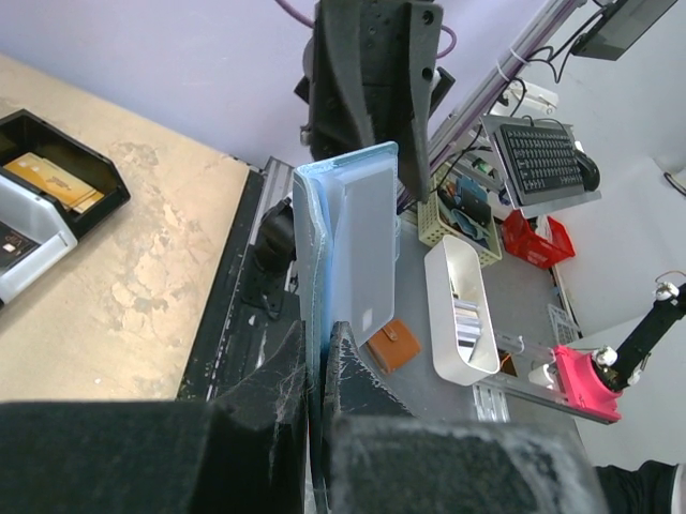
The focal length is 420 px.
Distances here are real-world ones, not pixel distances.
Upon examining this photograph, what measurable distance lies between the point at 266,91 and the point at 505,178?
489 millimetres

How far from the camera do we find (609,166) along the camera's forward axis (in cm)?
292.1

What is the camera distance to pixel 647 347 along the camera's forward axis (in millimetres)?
883

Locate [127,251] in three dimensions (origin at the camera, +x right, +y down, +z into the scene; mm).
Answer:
(-344, -15, 644)

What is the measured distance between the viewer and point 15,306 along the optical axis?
52.2 cm

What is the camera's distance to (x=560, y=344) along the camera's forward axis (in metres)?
2.761

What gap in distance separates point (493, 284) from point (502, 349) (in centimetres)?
190.3

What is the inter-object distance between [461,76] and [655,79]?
242.5 cm

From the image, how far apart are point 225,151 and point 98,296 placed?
1.523 ft

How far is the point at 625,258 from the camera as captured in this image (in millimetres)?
2836

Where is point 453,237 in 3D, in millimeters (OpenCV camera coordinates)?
(247, -55, 978)

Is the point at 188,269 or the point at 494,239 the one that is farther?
the point at 494,239

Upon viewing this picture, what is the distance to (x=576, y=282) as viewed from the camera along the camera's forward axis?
315.6 cm

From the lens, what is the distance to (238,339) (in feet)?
2.131

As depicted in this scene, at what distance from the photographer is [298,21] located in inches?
28.74

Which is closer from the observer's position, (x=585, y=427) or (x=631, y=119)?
(x=585, y=427)

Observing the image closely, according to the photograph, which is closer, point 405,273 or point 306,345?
point 306,345
